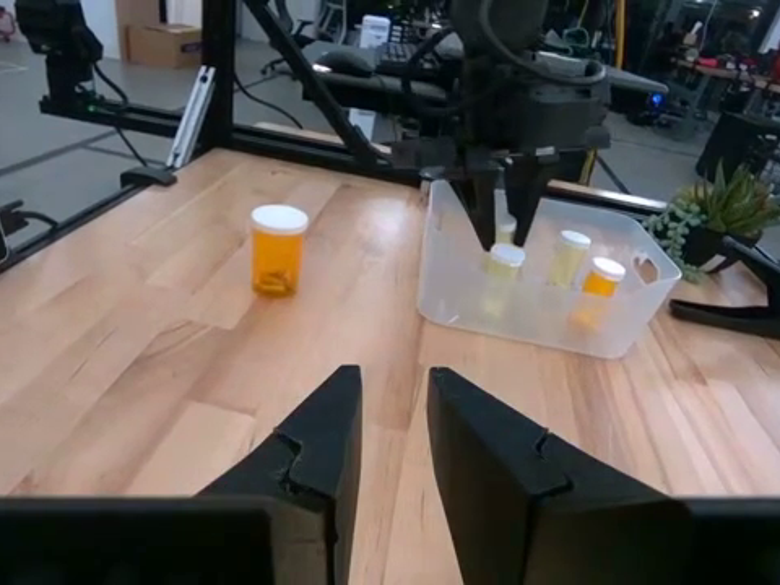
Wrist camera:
I'd like to know the width of the lone amber bottle at pixel <280, 249>. Reply in plain English.
Answer: 3.8 cm
length the lone amber bottle at pixel <280, 249> please
Reply in plain English.
Answer: 7.5 cm, roughly.
What's the camera depth reading for the lone amber bottle at pixel <280, 249>? Reply in plain English.
Answer: 41.4 cm from the camera.
